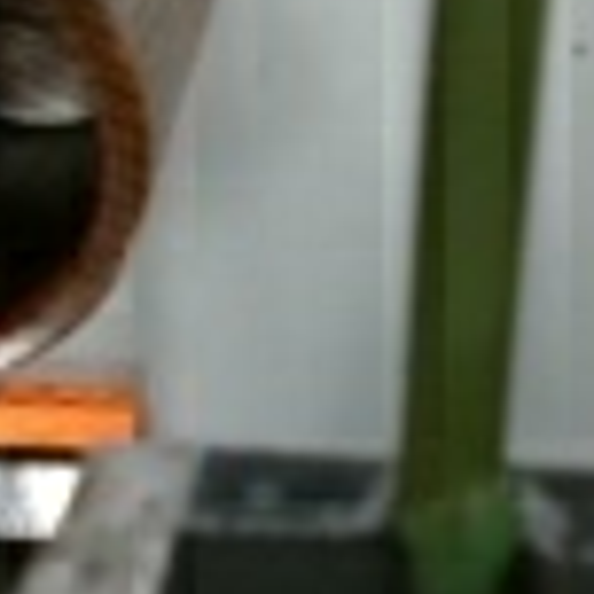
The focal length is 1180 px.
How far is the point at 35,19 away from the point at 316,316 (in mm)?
120

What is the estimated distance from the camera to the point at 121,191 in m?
0.198

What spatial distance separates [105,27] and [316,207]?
17.6cm

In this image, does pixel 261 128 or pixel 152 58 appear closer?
pixel 152 58

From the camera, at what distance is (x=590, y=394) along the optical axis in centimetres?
38.4

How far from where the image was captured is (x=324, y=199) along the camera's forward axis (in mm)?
358

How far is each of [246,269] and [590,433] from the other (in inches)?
5.06

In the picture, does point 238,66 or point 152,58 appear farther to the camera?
point 238,66

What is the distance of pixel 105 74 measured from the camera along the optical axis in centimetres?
19.0

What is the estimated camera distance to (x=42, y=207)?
0.269 m

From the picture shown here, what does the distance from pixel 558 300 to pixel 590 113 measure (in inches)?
2.38

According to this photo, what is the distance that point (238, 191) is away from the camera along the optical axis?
35.8cm

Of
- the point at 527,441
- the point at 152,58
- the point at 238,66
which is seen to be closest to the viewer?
the point at 152,58

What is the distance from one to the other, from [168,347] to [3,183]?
108 mm

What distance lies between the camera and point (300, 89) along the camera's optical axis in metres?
0.344

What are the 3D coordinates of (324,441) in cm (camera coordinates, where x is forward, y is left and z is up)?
(39.7, -0.9, -4.9)

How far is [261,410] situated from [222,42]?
0.394 ft

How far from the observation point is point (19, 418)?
376 millimetres

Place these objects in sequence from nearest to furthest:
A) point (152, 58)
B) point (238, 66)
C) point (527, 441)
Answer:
point (152, 58), point (238, 66), point (527, 441)

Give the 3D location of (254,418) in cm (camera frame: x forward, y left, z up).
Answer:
(39.3, 1.4, -4.0)

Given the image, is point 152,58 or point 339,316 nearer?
point 152,58

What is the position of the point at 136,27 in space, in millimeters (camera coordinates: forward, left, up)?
(201, 26, 44)

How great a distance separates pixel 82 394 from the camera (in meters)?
0.384
